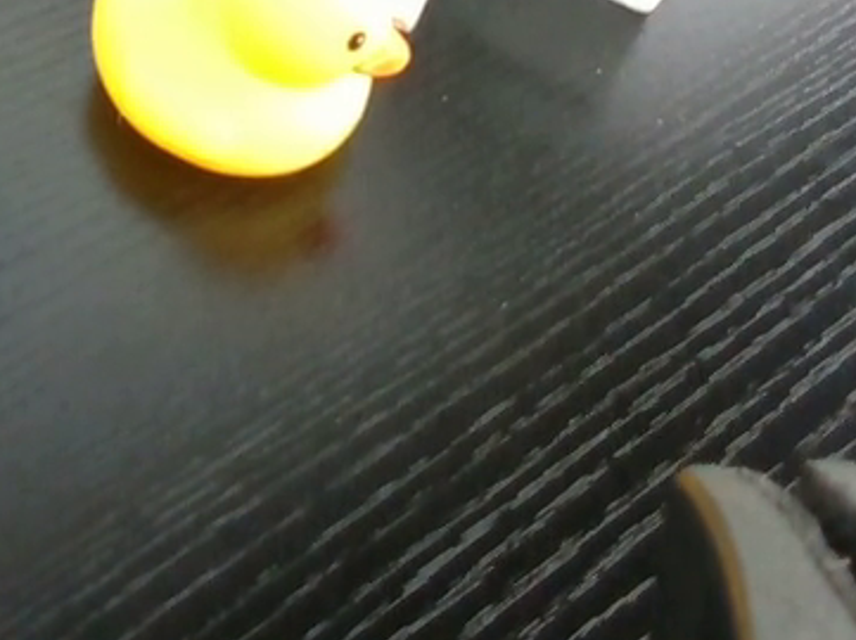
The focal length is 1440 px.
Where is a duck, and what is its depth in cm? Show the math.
Pixel: (238, 48)
Opposite edges: (97, 73), (396, 22)
Size in the image = sqrt((396 - 97)^2 + (73 - 22)^2) = 303 px
Physical size: about 5.3 cm
Depth = focal length * physical size / size in the image = 1440 * 5.3 / 303 = 25.2 cm
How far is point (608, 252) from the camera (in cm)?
25.6
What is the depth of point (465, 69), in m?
0.278
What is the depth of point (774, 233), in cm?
26.5
